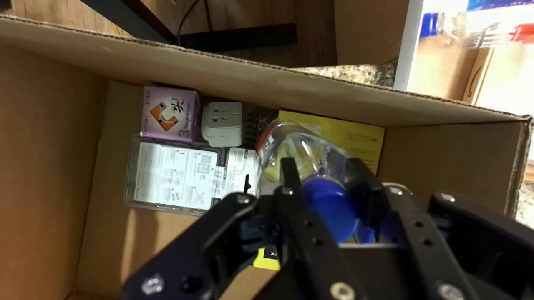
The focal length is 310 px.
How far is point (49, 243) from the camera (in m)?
0.359
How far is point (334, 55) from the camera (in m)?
1.225
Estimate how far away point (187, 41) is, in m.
1.159
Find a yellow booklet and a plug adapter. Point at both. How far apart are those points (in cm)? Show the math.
Yellow booklet: pixel (358, 143), depth ≈ 39.4 cm
Plug adapter: pixel (222, 124), depth ≈ 37.6 cm
Difference in the image plane ≈ 17.5 cm
Depth difference = 39.4 − 37.6 = 1.8 cm
Straight-line distance = √(difference in the image plane² + depth difference²) = √(17.5² + 1.8²) = 17.6 cm
